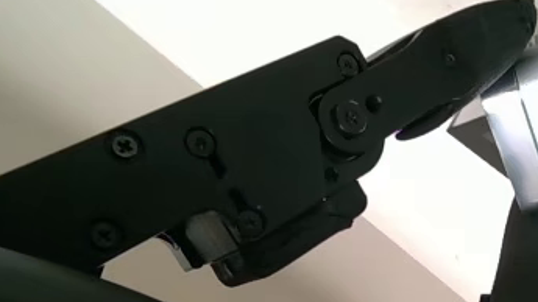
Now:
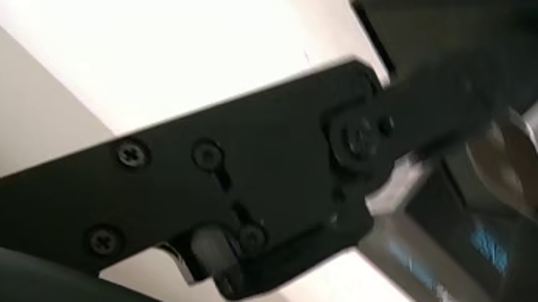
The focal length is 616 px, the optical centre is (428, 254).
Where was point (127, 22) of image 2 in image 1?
out of view
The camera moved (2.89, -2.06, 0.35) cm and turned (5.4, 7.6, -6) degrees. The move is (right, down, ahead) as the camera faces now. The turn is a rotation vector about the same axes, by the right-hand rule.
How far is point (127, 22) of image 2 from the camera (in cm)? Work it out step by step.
In image 1: out of view, so can't triangulate
Depth: about 37.4 cm
